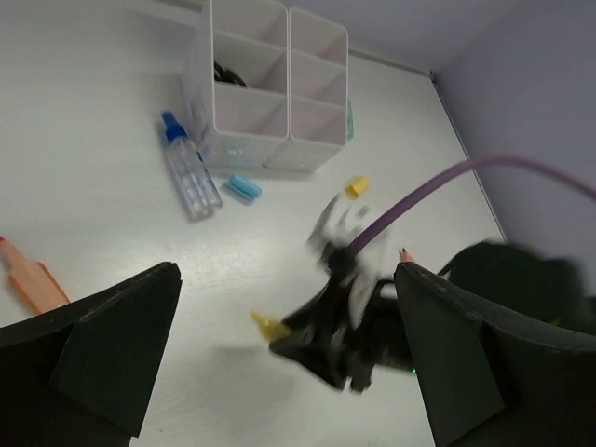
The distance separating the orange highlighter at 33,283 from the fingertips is 10 inches.
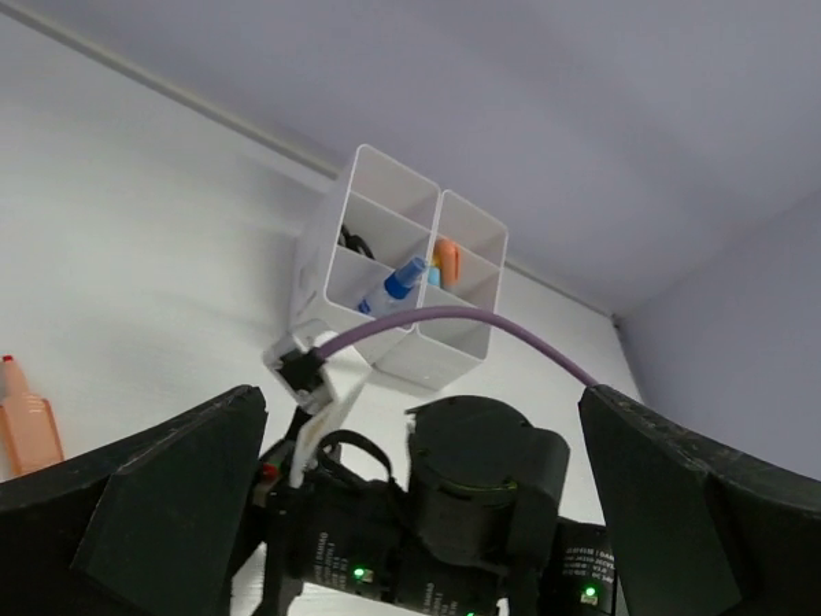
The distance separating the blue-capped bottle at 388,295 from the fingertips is 13 inches.
